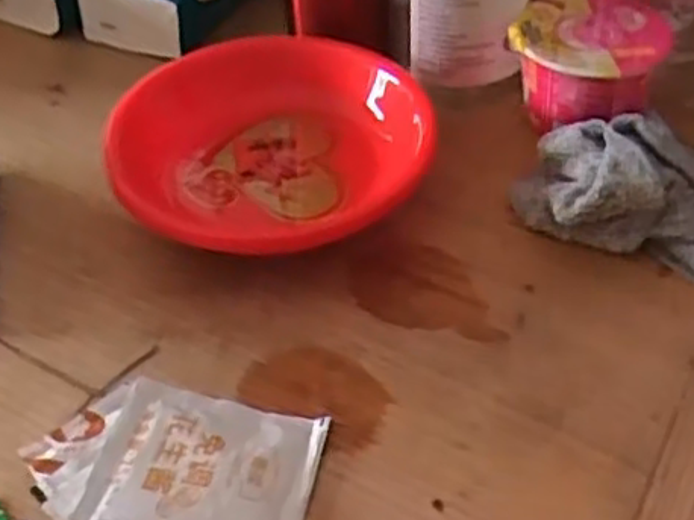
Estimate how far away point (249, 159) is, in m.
0.57
